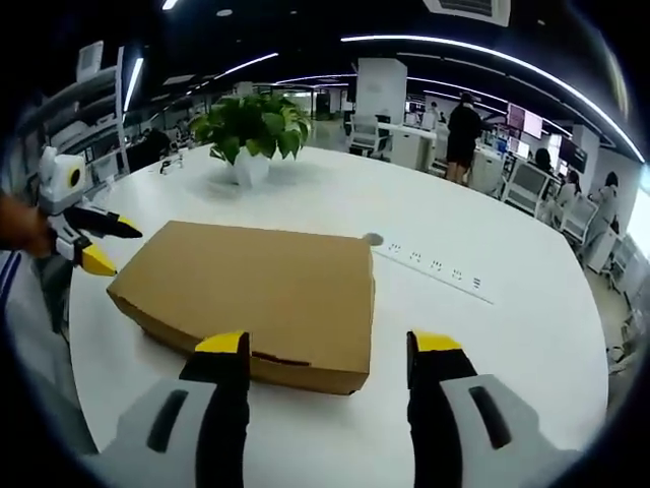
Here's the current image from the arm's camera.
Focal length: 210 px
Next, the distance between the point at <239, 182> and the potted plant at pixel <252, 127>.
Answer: about 0.192 m
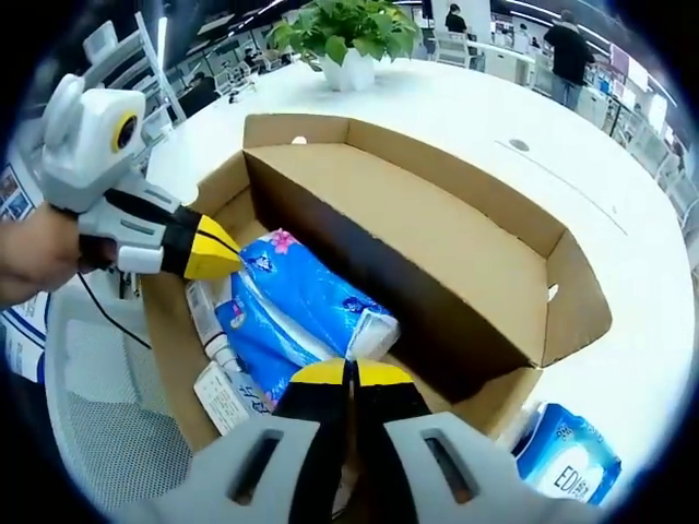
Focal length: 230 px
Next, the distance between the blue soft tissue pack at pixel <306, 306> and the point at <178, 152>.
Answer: about 0.839 m
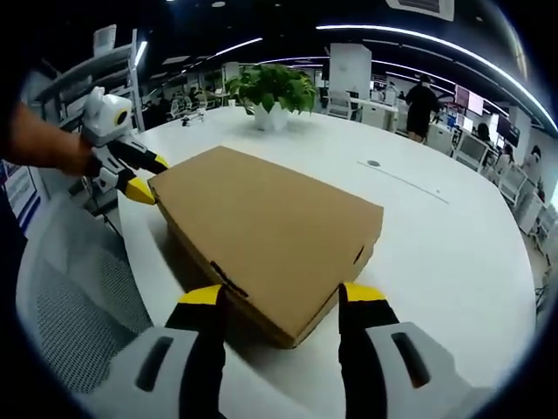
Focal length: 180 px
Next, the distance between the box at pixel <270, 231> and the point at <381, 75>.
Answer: about 6.781 m
